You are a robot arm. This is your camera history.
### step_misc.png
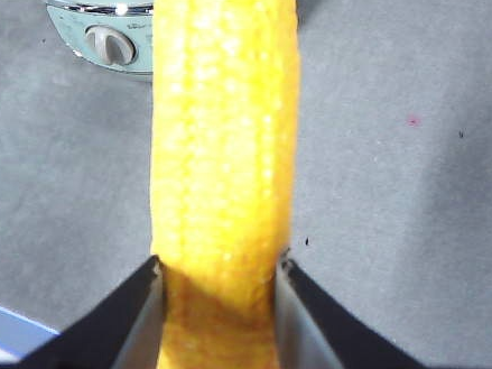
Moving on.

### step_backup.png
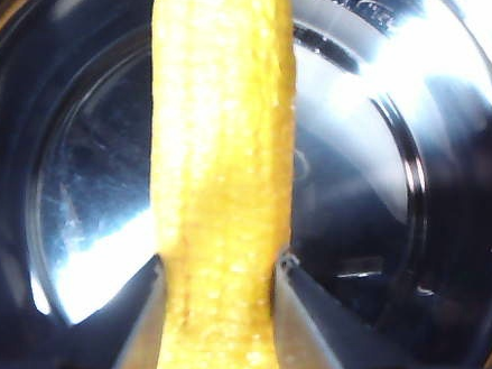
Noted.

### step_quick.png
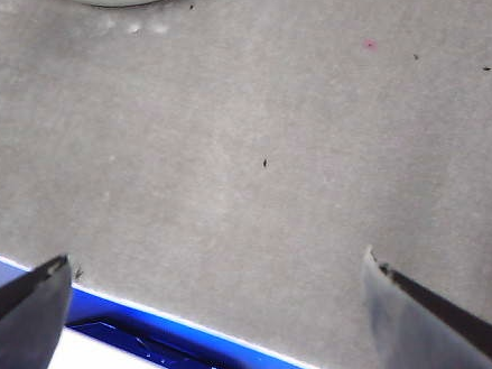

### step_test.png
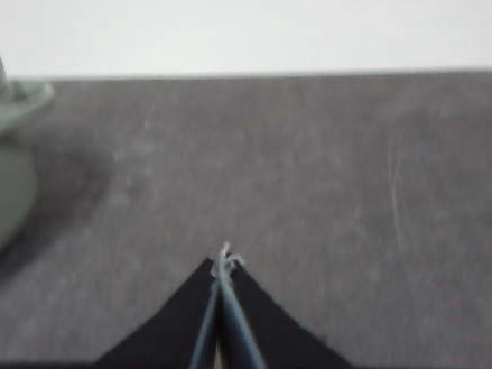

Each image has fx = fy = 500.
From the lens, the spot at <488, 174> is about 48.1 centimeters away.
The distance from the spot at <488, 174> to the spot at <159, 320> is 45.7 centimeters.
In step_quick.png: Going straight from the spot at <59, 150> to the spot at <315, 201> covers 20.9 centimeters.
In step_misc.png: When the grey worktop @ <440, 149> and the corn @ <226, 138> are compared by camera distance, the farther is the grey worktop.
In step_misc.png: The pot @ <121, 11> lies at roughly 35.9 centimeters from the camera.
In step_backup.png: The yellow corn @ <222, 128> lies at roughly 12.4 centimeters from the camera.
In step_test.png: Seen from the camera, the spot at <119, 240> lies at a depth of 39.5 centimeters.
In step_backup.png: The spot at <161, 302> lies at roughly 12.0 centimeters from the camera.
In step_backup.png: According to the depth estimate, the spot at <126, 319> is 9.8 centimeters from the camera.
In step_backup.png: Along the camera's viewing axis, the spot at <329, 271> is 18.8 centimeters out.
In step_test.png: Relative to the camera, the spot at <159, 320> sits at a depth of 9.4 centimeters.
